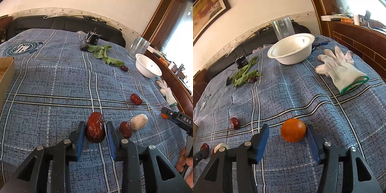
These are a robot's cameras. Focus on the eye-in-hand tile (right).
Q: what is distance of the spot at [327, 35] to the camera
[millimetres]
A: 858 millimetres
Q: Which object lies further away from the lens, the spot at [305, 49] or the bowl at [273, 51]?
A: The bowl at [273, 51]
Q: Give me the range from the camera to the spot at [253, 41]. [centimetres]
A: 100.3 centimetres
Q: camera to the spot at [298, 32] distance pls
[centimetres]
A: 94.7 centimetres
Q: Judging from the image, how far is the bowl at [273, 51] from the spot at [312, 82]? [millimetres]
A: 186 millimetres
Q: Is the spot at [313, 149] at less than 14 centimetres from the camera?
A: Yes
